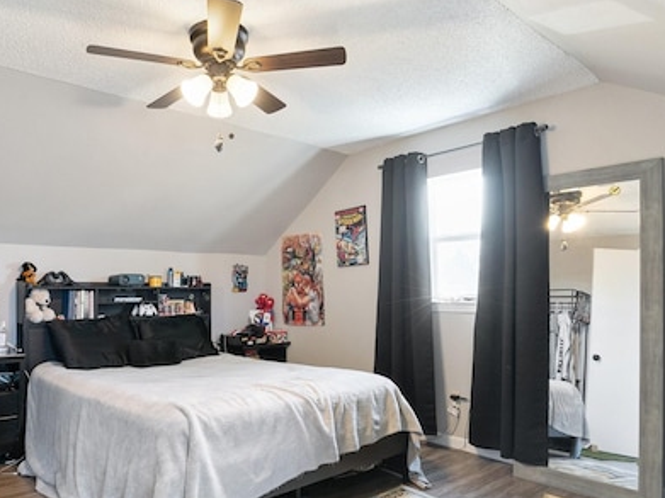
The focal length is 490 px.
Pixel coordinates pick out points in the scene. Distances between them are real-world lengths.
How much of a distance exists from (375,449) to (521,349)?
4.19ft

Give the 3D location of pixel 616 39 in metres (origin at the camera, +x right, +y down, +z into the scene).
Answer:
(1.29, -0.96, 2.55)

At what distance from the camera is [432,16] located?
8.22 feet

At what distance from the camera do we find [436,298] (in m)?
4.35

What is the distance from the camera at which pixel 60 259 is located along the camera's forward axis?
159 inches

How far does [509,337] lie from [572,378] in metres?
0.45

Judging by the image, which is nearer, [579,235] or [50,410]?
[50,410]

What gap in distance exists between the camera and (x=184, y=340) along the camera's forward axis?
4173mm

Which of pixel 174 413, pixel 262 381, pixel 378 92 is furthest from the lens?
pixel 378 92

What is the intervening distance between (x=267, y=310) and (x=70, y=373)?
2.43 m

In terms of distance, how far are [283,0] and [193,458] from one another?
2.08 metres

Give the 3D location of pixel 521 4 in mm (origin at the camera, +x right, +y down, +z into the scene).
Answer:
(814, -1079, 2389)

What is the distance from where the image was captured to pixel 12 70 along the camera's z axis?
8.86ft

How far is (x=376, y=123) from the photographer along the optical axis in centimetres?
405

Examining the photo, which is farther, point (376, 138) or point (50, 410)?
point (376, 138)

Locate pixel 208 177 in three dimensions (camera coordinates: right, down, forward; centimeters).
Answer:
(-111, -62, 422)

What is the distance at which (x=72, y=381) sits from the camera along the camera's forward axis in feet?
9.53

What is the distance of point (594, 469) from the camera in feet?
10.9

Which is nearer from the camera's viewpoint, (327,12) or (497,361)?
(327,12)

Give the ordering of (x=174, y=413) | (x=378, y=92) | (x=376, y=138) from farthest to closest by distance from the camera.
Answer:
(x=376, y=138), (x=378, y=92), (x=174, y=413)

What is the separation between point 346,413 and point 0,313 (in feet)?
9.62

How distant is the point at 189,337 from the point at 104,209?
134 centimetres

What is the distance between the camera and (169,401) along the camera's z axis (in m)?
2.28
